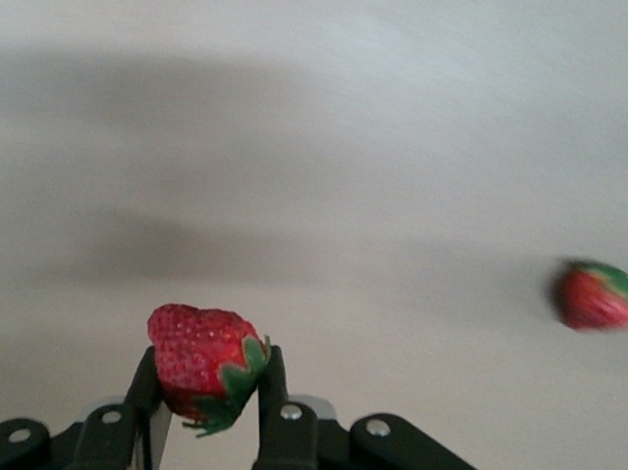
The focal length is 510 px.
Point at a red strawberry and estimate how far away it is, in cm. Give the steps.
Position in the image: (201, 358)
Edges: (170, 408), (225, 311)
Size in the image = sqrt((225 - 170)^2 + (408 - 311)^2) = 112 px
Actual size ≈ 3.0 cm
Distance = focal length * actual size / size in the image = 510 * 3.0 / 112 = 13.7 cm
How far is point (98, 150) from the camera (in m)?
0.267
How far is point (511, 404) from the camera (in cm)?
29.1
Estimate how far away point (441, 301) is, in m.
0.277
